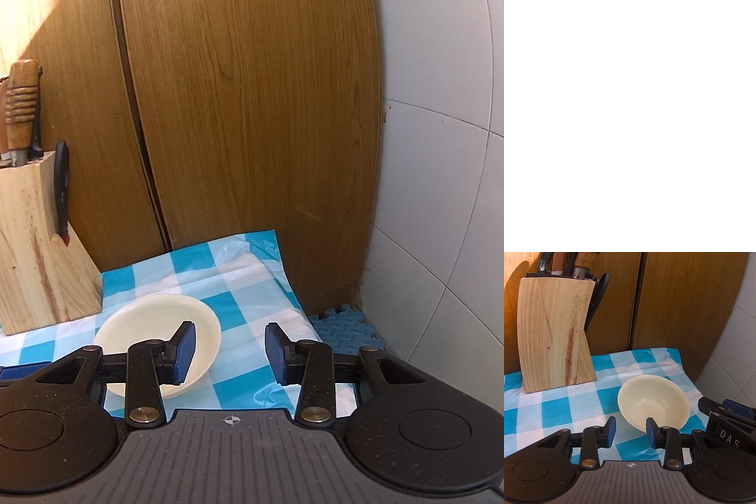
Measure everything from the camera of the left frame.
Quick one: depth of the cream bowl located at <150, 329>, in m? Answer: approx. 0.254 m
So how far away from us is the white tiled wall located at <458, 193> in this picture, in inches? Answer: approx. 12.7 in
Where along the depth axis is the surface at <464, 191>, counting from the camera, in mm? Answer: approx. 312 mm
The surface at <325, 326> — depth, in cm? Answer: approx. 62.3 cm
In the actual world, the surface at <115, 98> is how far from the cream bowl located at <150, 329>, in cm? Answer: approx. 25.9 cm
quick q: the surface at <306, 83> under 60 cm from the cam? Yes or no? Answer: yes
